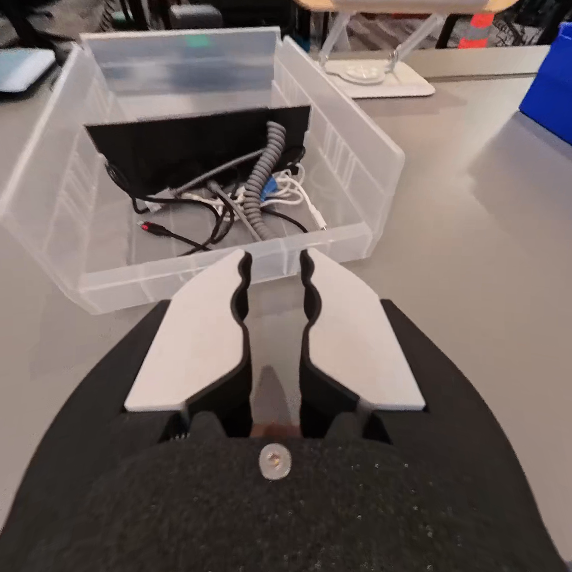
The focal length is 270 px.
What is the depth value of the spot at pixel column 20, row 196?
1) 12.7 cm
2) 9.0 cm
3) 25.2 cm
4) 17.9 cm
1
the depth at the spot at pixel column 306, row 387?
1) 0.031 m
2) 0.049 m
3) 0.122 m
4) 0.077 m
4
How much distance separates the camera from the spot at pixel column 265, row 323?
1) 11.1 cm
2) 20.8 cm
2
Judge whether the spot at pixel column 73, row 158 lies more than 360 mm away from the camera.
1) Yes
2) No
2
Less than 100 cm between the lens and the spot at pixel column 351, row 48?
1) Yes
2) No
2
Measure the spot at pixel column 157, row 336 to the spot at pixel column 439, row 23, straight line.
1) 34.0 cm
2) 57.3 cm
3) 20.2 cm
2
